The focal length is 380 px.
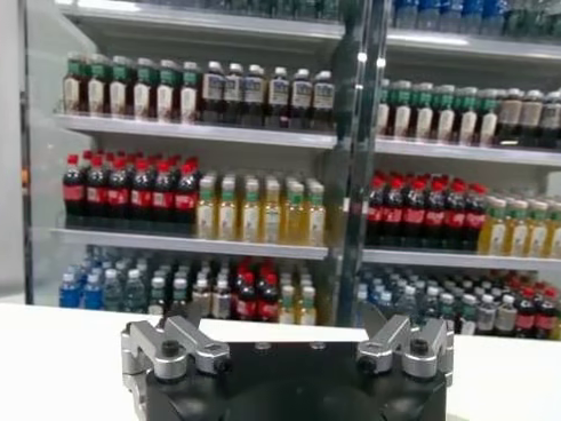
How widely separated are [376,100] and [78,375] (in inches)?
39.96

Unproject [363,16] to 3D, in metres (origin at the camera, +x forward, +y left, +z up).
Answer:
(1.061, -0.230, 0.535)

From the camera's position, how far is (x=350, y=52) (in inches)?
45.15

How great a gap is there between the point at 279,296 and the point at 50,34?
111.3 cm

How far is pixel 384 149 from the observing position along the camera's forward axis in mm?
1264

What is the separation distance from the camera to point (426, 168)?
158.1cm

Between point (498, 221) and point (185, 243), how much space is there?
104.9 cm

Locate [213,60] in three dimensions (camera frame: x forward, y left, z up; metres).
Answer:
(1.451, 0.262, 0.579)

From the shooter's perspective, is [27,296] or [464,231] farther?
[464,231]

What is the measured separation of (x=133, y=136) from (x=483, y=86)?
1418 mm

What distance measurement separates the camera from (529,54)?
50.09 inches

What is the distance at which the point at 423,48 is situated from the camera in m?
1.259

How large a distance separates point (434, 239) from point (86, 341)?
1165 mm

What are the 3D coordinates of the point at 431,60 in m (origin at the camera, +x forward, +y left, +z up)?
(1.399, -0.544, 0.543)

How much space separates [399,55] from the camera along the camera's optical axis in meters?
1.370

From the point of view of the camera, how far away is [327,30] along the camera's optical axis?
3.882ft

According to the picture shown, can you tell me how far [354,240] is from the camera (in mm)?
1165

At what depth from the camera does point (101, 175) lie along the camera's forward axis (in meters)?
1.171

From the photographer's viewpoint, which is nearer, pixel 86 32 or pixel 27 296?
pixel 27 296

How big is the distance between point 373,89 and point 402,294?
683mm
